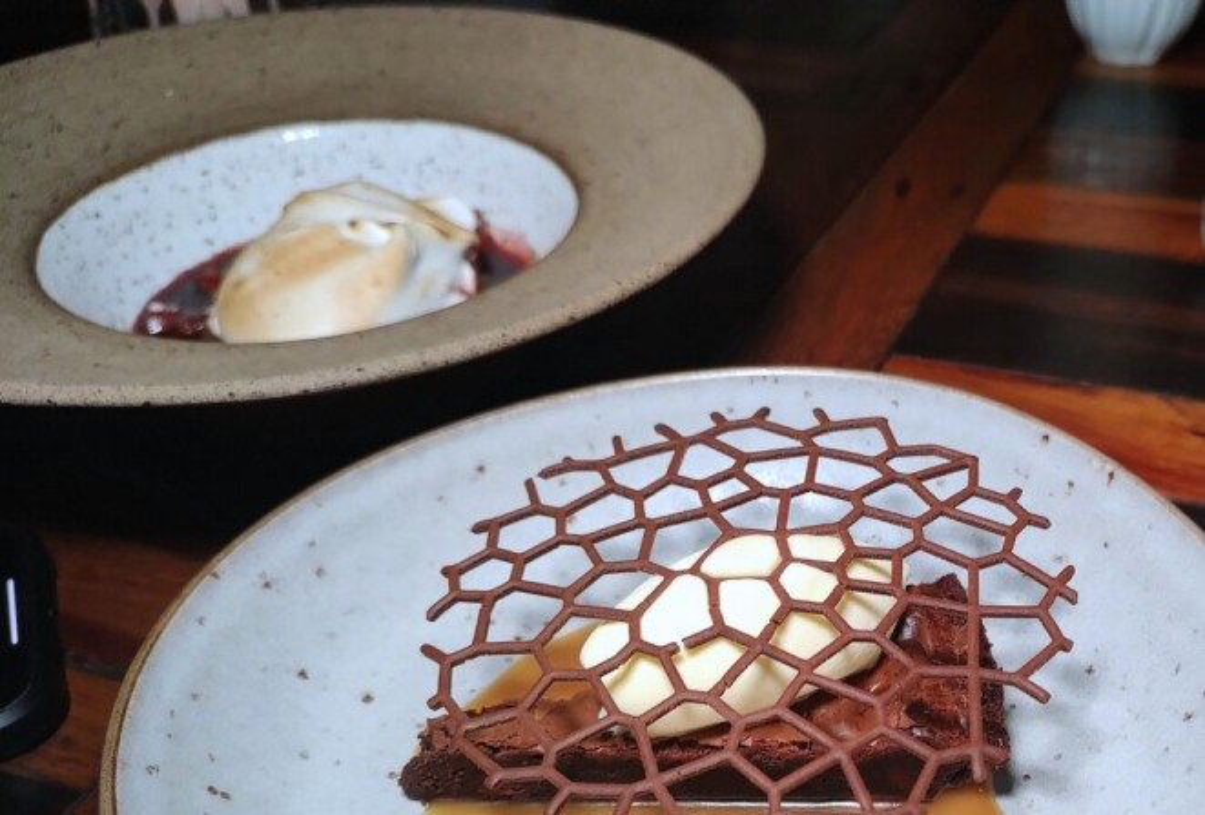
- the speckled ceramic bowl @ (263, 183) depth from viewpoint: 55.1 cm
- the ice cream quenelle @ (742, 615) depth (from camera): 34.0 cm
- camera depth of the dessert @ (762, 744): 33.3 cm
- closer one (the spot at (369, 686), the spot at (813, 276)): the spot at (369, 686)
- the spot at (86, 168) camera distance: 52.6 cm
